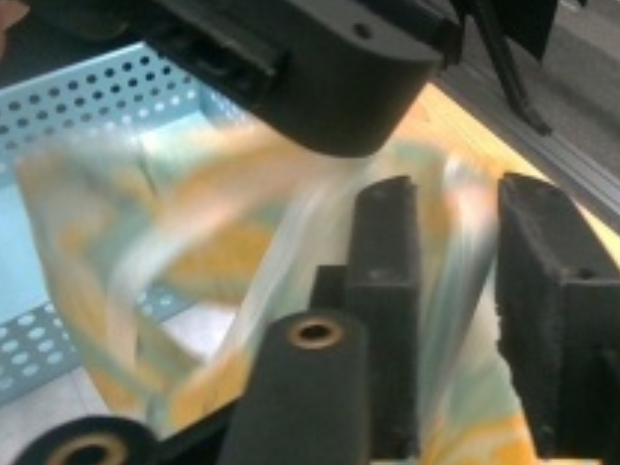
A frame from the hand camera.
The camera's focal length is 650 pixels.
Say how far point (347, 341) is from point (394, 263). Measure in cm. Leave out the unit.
1.4
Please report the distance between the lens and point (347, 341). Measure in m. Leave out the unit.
0.067
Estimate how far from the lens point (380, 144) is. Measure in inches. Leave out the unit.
4.0
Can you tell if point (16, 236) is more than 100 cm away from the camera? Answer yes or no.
no
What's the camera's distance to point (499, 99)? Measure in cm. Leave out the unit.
157.1
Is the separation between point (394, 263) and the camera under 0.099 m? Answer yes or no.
yes
